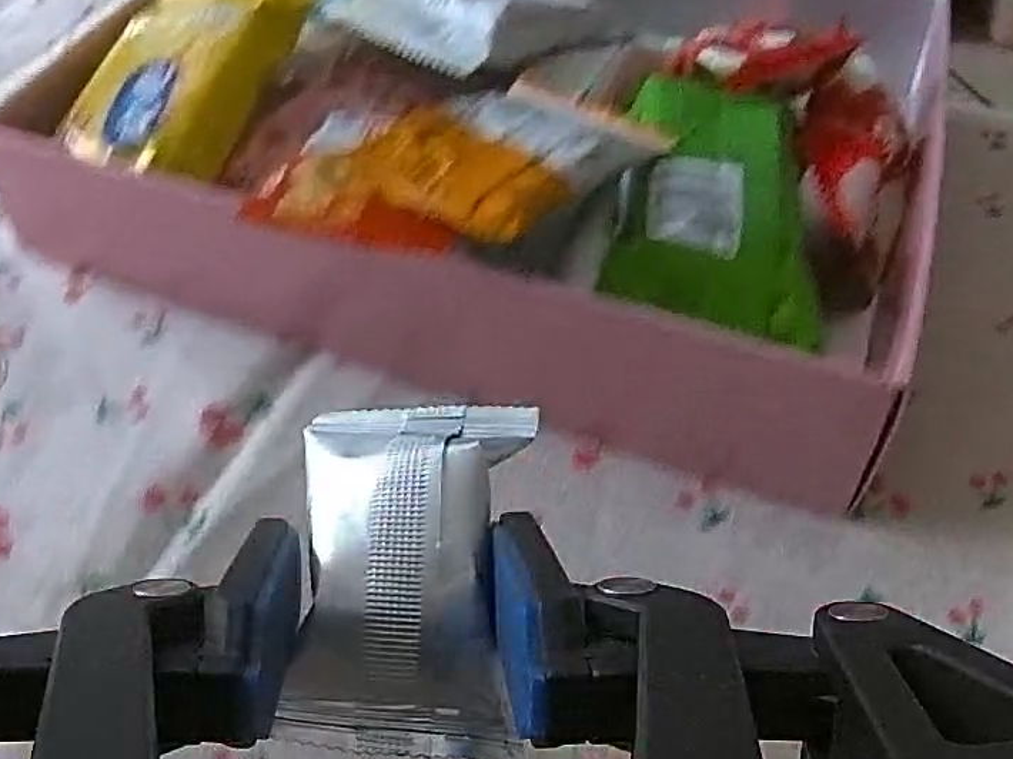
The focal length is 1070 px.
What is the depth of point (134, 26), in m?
0.319
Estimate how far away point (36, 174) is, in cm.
28.6
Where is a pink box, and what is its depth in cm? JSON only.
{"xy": [719, 405], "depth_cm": 22.3}
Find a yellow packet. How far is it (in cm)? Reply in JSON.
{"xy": [187, 70], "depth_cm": 29.6}
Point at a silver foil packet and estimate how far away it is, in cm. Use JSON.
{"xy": [394, 669], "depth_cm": 12.6}
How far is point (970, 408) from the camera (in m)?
0.247
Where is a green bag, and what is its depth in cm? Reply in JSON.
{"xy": [711, 224], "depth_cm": 23.3}
